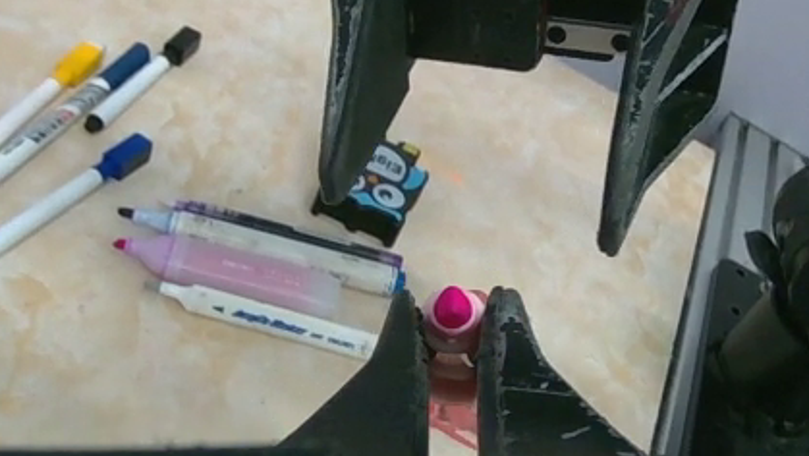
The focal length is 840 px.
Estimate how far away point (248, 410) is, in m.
0.348
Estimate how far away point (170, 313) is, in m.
0.366
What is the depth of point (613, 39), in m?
0.256
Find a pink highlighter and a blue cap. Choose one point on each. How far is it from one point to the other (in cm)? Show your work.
Pink highlighter: pixel (186, 259), depth ≈ 37.3 cm
Blue cap: pixel (122, 161), depth ≈ 40.1 cm
Difference across the image ≈ 6.1 cm
Depth difference = 40.1 − 37.3 = 2.8 cm
Total distance = √(difference across the image² + depth difference²) = √(6.1² + 2.8²) = 6.7 cm
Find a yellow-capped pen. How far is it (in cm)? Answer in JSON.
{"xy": [83, 60], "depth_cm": 44.2}
